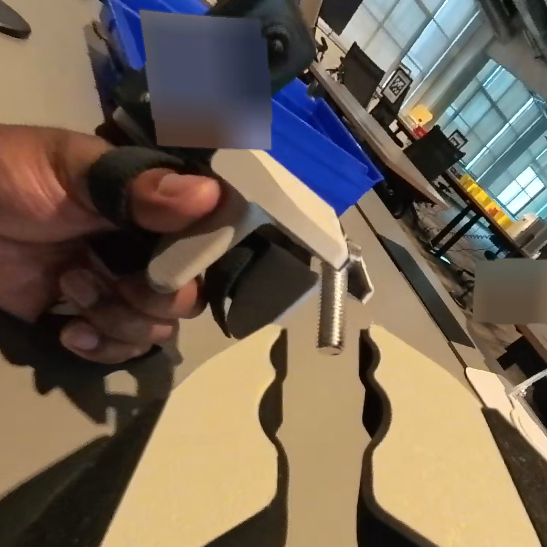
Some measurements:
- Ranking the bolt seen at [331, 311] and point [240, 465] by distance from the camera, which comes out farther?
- The bolt seen at [331, 311].
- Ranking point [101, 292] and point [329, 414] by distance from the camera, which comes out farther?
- Point [329, 414].
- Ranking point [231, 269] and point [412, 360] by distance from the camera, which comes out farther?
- Point [231, 269].
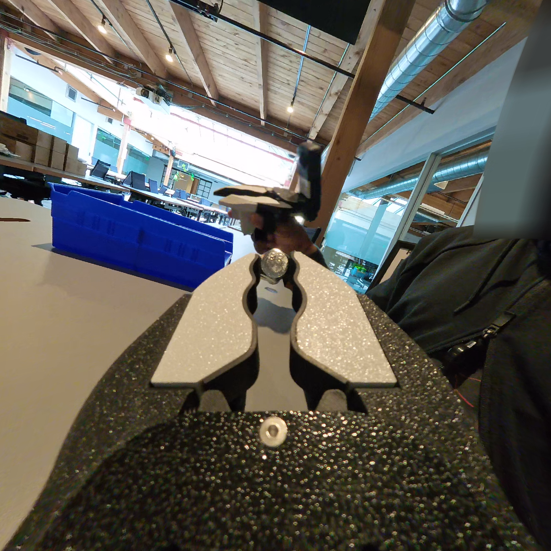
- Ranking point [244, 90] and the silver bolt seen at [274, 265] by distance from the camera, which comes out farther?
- Point [244, 90].
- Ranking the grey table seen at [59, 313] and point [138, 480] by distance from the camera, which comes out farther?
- The grey table seen at [59, 313].
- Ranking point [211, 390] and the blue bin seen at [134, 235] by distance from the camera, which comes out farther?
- The blue bin seen at [134, 235].
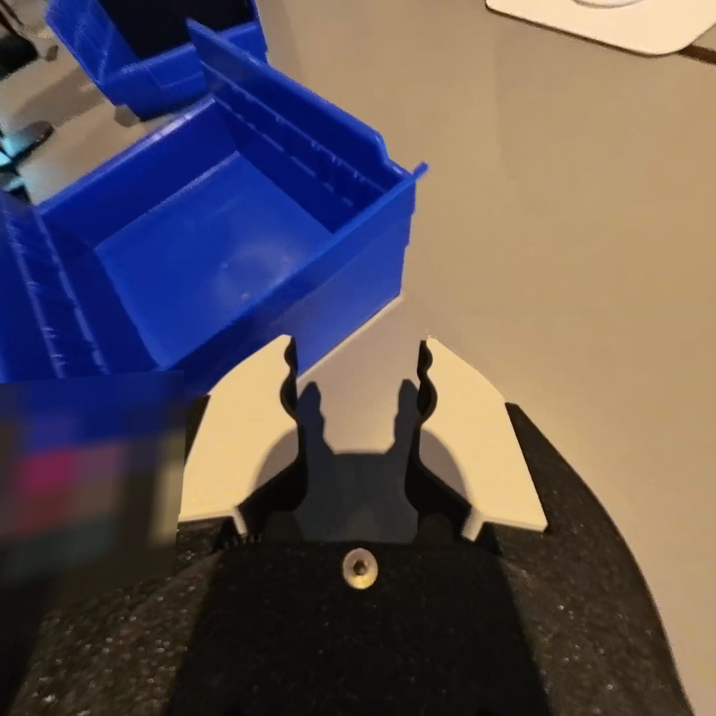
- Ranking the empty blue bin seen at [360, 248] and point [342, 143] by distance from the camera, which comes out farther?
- Point [342, 143].
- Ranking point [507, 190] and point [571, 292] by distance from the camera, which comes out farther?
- Point [507, 190].
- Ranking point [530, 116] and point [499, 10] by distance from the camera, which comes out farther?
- Point [499, 10].
